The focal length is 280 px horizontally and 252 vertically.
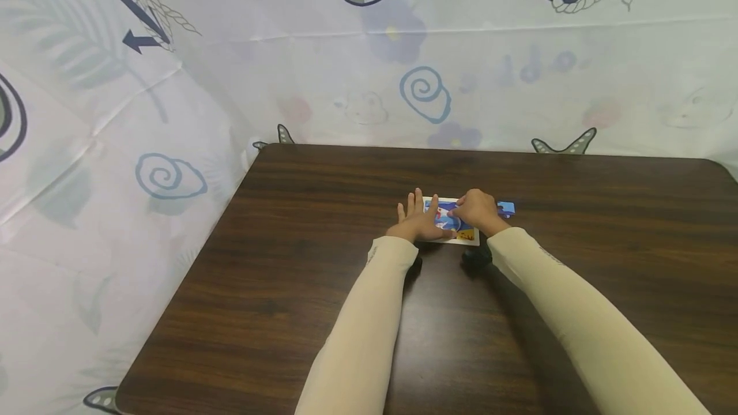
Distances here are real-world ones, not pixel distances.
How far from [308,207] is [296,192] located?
0.178 ft

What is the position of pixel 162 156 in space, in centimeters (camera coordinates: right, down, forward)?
(-35.6, -9.5, 46.0)

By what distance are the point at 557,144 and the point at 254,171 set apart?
687 millimetres

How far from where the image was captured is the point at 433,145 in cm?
64.7

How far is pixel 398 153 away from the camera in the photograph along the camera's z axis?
65.9cm

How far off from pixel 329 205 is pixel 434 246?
0.767ft

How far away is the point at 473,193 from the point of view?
1.509 ft

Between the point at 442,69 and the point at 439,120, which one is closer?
the point at 442,69

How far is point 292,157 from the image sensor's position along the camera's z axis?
688 millimetres

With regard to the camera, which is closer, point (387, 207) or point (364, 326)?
point (364, 326)

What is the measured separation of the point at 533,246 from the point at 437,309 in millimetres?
180

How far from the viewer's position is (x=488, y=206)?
44.8 centimetres

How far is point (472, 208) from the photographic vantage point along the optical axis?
1.441ft

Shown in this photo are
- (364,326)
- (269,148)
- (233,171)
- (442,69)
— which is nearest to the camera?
(364,326)

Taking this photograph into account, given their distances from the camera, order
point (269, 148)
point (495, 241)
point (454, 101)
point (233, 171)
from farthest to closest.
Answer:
1. point (269, 148)
2. point (233, 171)
3. point (454, 101)
4. point (495, 241)

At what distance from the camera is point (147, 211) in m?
0.426

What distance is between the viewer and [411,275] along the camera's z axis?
463mm

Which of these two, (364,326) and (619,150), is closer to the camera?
(364,326)

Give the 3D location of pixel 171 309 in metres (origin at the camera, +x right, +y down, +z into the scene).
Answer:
(-0.347, 0.189, 0.466)

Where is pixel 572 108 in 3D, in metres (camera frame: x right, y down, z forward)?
(0.370, -0.209, 0.526)

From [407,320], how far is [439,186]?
29.7 centimetres

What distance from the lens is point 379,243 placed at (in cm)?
39.4

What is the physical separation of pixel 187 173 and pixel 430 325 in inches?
20.13
